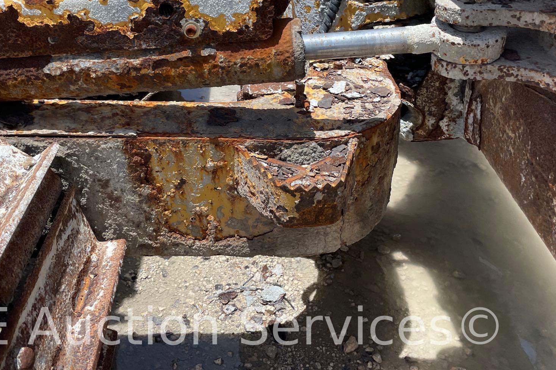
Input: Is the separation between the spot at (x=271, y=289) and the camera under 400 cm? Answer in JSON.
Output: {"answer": true}
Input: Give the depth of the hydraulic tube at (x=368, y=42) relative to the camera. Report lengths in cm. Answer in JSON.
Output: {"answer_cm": 191.1}
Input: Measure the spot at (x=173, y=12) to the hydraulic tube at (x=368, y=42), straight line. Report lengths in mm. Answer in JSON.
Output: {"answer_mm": 443}
